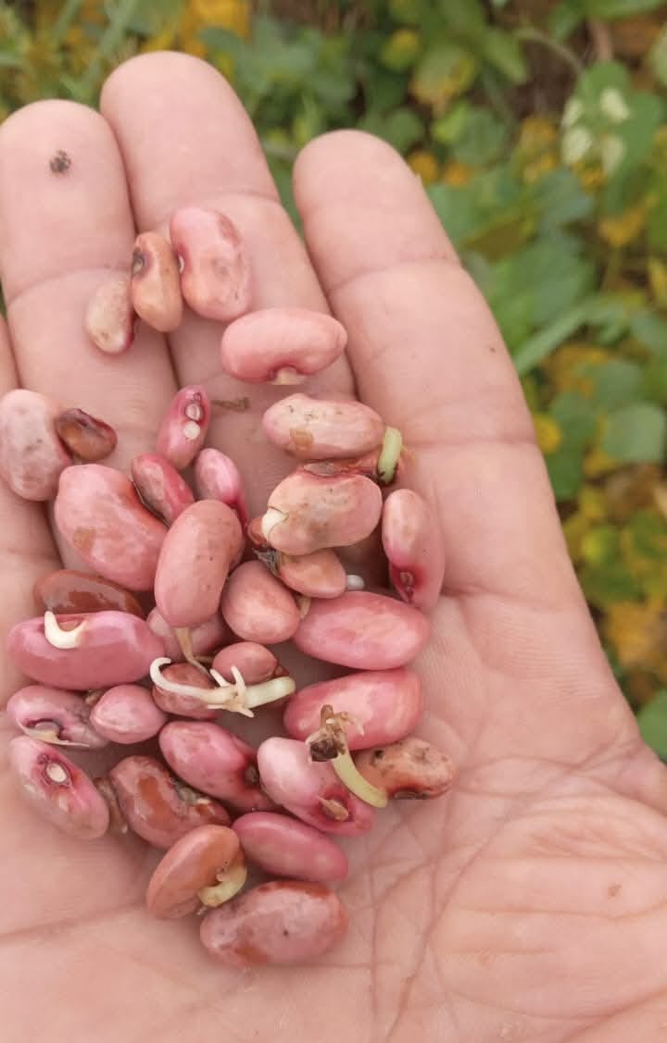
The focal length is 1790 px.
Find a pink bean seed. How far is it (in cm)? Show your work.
Position in the image: (87, 653)
Edge pixels: (7, 651), (162, 649)
Size in the image = sqrt((162 - 7)**2 + (651 - 649)**2) = 155 px
Physical size ~ 1.8 cm
Distance from the camera = focal length * physical size / size in the image = 1790 * 1.8 / 155 = 20.8 cm
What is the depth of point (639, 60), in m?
0.287
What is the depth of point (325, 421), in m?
0.216
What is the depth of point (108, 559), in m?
0.214
